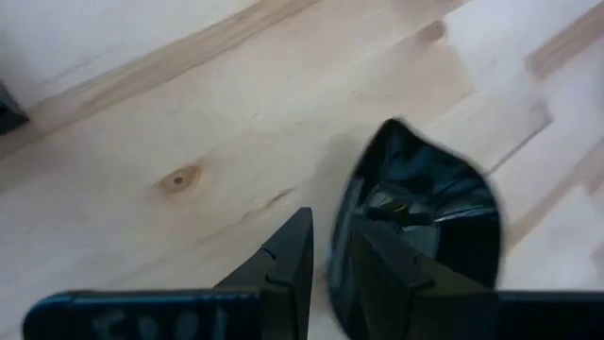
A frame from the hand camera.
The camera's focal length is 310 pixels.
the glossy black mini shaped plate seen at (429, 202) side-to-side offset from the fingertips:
right by 4 cm
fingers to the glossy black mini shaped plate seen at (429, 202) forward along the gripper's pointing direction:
2 cm
